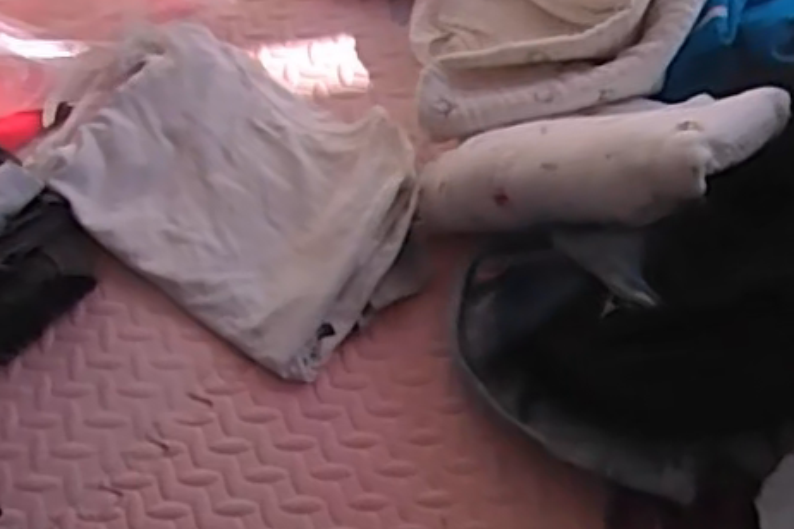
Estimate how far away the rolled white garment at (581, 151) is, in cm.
71.5
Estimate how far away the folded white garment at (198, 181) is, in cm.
80.5
